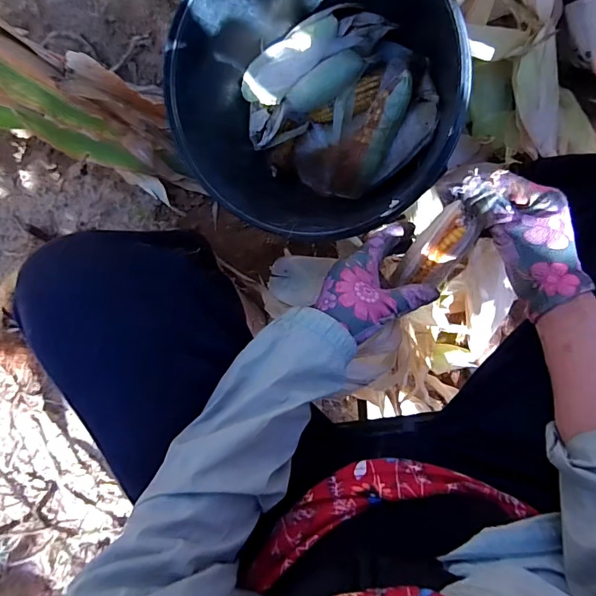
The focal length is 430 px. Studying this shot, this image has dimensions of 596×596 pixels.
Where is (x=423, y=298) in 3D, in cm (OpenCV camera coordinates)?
(11.3, -0.1, 37.6)

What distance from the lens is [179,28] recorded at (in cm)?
42.8

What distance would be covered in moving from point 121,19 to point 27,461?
858 millimetres

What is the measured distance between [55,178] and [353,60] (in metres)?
0.572

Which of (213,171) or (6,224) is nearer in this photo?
(213,171)

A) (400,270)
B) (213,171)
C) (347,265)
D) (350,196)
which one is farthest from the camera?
(350,196)

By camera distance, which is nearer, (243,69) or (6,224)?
(243,69)

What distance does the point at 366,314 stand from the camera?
0.368 m

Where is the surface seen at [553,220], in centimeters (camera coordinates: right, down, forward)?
(19.3, -6.0, 30.4)

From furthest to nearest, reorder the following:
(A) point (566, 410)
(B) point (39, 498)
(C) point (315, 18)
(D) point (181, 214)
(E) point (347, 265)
(B) point (39, 498), (D) point (181, 214), (C) point (315, 18), (E) point (347, 265), (A) point (566, 410)

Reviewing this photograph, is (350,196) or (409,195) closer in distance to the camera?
(409,195)

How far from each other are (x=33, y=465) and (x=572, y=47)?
1.168 meters

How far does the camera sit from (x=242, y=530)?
0.325 metres

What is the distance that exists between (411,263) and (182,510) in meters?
0.271

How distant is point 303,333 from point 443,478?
15.0cm

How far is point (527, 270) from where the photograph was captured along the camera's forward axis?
312 millimetres

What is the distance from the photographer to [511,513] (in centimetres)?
30.9

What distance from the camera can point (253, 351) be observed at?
365 millimetres

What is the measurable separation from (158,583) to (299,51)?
1.974ft

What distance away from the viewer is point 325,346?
0.351 m

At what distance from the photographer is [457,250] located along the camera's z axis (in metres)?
0.370

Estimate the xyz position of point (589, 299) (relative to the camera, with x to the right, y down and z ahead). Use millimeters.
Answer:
(212, 0, 297)

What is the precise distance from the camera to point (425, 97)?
1.895 ft
